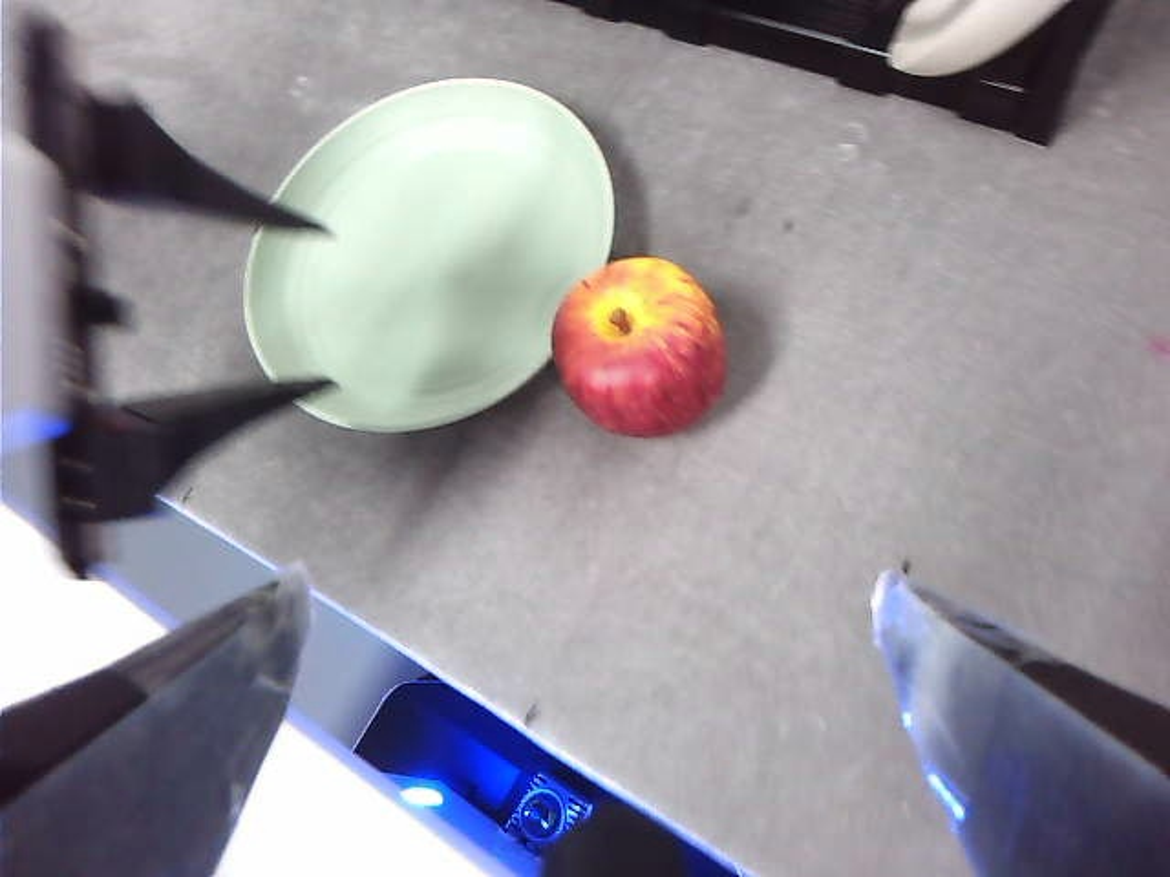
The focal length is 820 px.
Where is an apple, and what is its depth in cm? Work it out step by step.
Location: (638, 346)
Edge pixels: (629, 259), (649, 437)
Span in pixels = √((649 - 629)² + (437 - 259)²) = 179 px
True span ≈ 7.2 cm
Depth = focal length × true span / span in pixels = 820 × 7.2 / 179 = 33.0 cm
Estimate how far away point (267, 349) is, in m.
0.42
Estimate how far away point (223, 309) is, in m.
0.46
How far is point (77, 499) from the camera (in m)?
0.25
